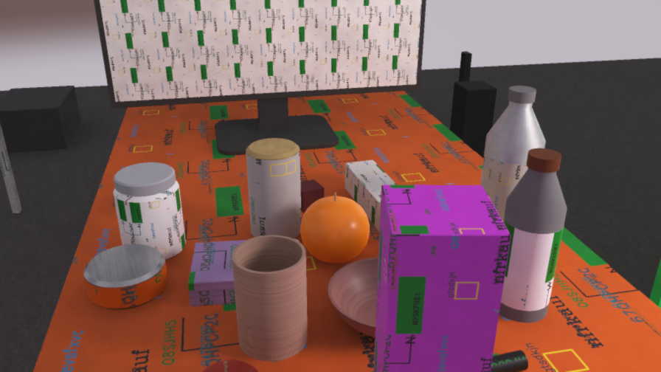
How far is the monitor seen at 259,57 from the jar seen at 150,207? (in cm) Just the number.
45.5
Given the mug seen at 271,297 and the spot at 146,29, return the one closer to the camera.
mug seen at 271,297
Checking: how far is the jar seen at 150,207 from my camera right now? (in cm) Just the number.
66.4
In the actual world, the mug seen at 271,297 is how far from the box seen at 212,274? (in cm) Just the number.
13.1
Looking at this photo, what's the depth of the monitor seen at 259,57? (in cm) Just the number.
103.5
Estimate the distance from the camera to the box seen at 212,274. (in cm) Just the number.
62.6
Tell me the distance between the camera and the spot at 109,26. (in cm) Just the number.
96.0
